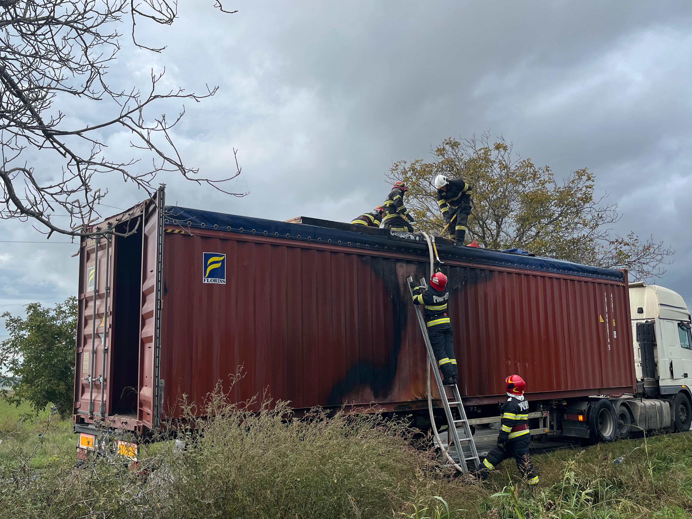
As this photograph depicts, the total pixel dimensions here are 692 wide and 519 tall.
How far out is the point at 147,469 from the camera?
4131 mm

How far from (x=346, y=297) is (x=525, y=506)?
119 inches

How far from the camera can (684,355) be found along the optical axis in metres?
13.1

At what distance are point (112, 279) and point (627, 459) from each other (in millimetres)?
6730

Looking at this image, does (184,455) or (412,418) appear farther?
(412,418)

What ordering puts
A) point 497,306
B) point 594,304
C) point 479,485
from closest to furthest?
1. point 479,485
2. point 497,306
3. point 594,304

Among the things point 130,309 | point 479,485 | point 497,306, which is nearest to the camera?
point 479,485

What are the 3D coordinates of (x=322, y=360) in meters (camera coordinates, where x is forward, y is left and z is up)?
(6.76, 0.27, -1.14)

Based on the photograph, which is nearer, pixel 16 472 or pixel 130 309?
pixel 16 472

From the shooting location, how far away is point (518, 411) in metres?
6.92

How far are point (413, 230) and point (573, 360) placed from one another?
3964mm

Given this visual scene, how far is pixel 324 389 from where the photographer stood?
264 inches

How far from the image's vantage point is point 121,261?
6763 millimetres

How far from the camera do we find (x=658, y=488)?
6182mm

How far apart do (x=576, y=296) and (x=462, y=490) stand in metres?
6.06

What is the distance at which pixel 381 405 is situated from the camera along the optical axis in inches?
284

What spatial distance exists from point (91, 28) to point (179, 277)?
237cm

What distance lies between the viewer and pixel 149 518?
3.77 meters

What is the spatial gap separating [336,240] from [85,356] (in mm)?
3337

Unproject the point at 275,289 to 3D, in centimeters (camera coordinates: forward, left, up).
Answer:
(651, 77, -33)

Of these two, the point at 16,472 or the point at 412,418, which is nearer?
the point at 16,472

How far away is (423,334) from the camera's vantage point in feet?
24.4

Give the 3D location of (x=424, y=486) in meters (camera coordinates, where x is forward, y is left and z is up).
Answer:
(4.81, -0.62, -1.80)
